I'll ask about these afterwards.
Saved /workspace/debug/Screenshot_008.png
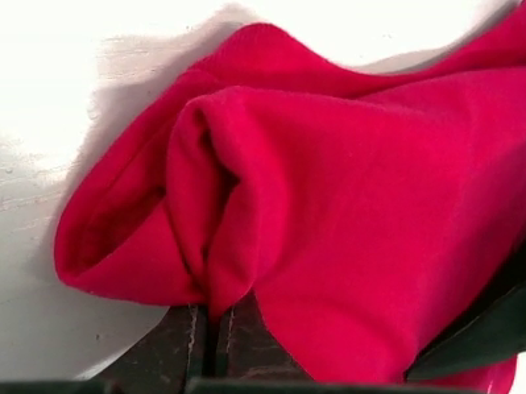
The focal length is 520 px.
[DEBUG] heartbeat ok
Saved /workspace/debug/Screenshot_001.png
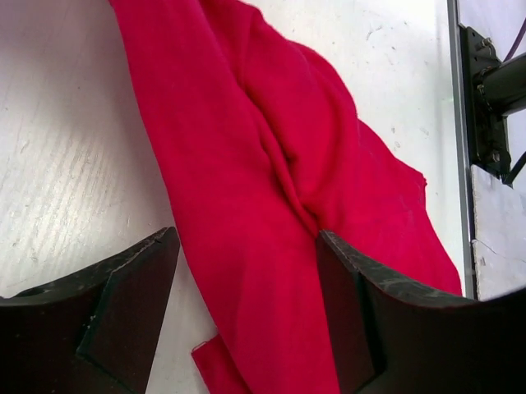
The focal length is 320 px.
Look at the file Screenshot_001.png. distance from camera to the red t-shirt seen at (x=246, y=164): 7.7 inches
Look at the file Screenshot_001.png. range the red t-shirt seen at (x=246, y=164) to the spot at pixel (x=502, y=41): 21.1 inches
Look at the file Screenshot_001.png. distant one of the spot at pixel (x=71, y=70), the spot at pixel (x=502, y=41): the spot at pixel (x=502, y=41)
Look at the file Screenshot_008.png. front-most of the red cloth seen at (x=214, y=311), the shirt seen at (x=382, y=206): the red cloth
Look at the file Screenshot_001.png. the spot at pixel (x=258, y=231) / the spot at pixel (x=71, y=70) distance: 5.6 inches
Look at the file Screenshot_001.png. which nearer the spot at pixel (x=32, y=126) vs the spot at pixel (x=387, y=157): the spot at pixel (x=32, y=126)
